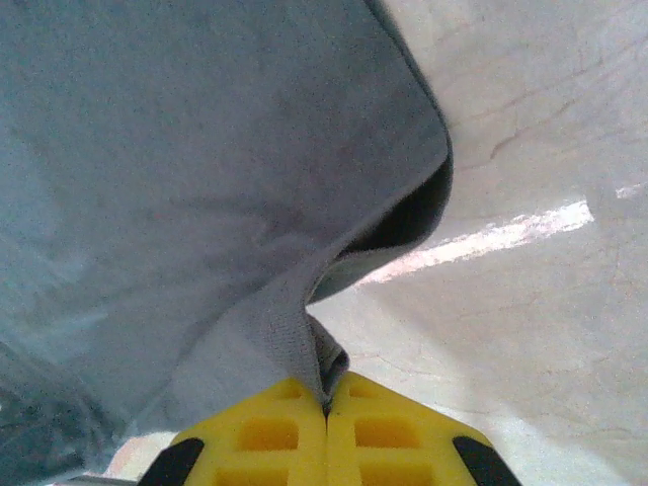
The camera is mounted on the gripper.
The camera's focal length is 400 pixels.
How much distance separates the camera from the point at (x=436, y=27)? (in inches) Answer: Roughly 4.7 in from the viewpoint.
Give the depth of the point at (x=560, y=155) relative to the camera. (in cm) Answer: Around 12.6 cm.
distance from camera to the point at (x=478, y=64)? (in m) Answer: About 0.120 m from the camera.
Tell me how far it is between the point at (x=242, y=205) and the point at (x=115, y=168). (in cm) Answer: roughly 7.3 cm
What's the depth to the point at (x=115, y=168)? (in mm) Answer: The camera is 202 mm from the point at (x=115, y=168).
